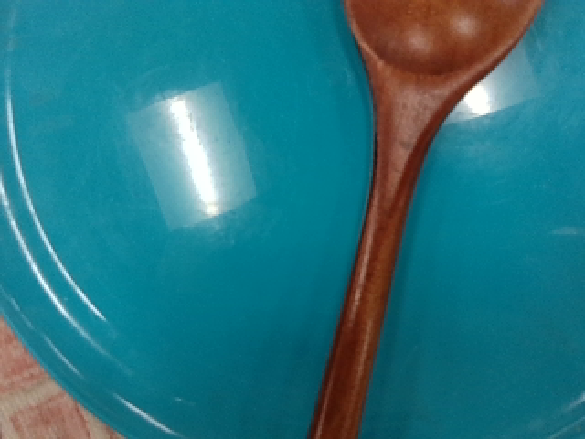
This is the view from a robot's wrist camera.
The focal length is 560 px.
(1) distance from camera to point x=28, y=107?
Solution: 0.128 m
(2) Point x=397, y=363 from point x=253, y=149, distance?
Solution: 0.055 m
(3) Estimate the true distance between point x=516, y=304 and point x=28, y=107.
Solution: 0.115 m
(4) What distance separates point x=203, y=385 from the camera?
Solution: 0.122 m
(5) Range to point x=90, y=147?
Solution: 0.126 m
